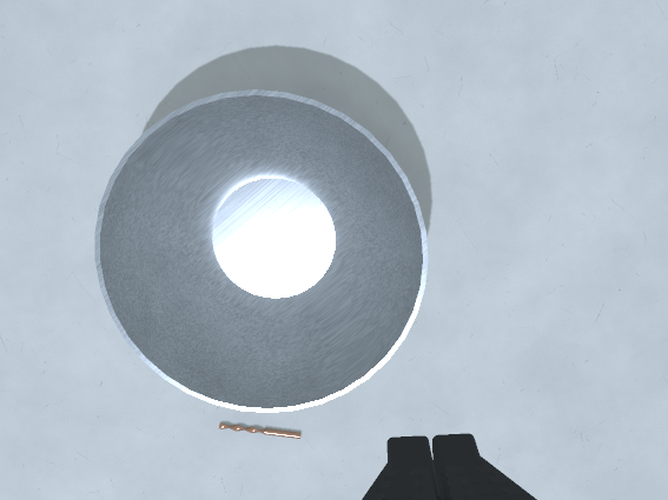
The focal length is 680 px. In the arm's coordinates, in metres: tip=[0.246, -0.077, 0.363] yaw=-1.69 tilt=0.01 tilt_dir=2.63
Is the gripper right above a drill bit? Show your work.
Drill bit: at (262, 431)
Going straight down, the gripper lands at: (385, 208)
Error right in the image ≈ -0.093 m
Error up in the image ≈ -0.158 m
Image right, in the arm's axes = (cos(yaw), sin(yaw)) = (cos(-1.69), sin(-1.69)) = (-0.119, -0.993)
Image up, in the arm's axes = (-sin(yaw), cos(yaw)) = (0.993, -0.119)
Move = error right * image right + error up * image up = -0.093 * (-0.119, -0.993) + (-0.158) * (0.993, -0.119) = (-0.146, 0.111) m
Target = tip + move = (0.246, -0.077) + (-0.146, 0.111) = (0.100, 0.034) m
Length of the move = sqrt((-0.146)^2 + 0.111^2) = 0.183 m
Lined up (within 0.02 m)? 0.183 >= 0.02, so no
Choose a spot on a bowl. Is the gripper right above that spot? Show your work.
Bowl: at (260, 251)
Going straight down, the gripper lands at: (385, 208)
Error right in the image ≈ -0.082 m
Error up in the image ≈ -0.028 m
Image right, in the arm's axes = (cos(yaw), sin(yaw)) = (cos(-1.69), sin(-1.69)) = (-0.119, -0.993)
Image up, in the arm's axes = (-sin(yaw), cos(yaw)) = (0.993, -0.119)
Move = error right * image right + error up * image up = -0.082 * (-0.119, -0.993) + (-0.028) * (0.993, -0.119) = (-0.018, 0.085) m
Target = tip + move = (0.246, -0.077) + (-0.018, 0.085) = (0.228, 0.008) m
Length of the move = sqrt((-0.018)^2 + 0.085^2) = 0.087 m
Lined up (within 0.02 m)? 0.087 >= 0.02, so no
